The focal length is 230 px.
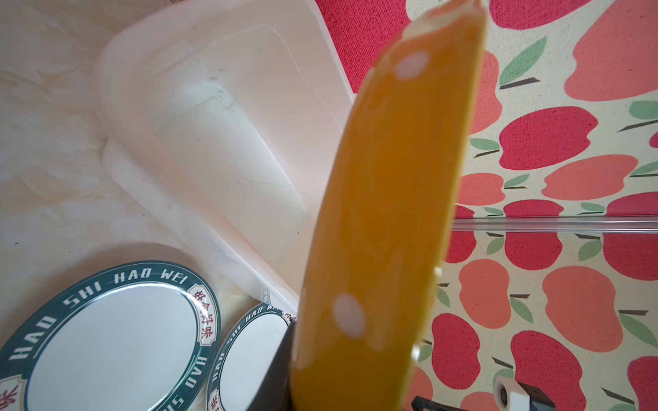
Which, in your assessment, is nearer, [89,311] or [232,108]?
[89,311]

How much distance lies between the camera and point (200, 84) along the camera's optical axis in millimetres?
280

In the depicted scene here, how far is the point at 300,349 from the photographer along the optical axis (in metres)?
0.063

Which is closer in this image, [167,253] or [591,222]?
[167,253]

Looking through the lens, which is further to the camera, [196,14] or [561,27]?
[561,27]

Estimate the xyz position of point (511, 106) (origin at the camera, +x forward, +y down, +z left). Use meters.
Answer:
(0.371, -0.143, -0.304)

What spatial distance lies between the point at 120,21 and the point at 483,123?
534mm

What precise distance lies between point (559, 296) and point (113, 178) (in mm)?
960

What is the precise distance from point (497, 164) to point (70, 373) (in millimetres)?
724

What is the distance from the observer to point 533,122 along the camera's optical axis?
0.394 meters

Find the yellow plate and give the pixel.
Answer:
[392,213]

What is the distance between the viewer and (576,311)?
585 millimetres

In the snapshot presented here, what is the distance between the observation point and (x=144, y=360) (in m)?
0.253

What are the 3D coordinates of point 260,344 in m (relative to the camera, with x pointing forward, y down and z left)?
(0.371, 0.217, 0.102)

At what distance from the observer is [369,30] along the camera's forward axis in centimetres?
29.9

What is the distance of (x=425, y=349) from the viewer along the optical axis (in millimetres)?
744

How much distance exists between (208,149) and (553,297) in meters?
0.887

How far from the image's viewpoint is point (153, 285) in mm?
260
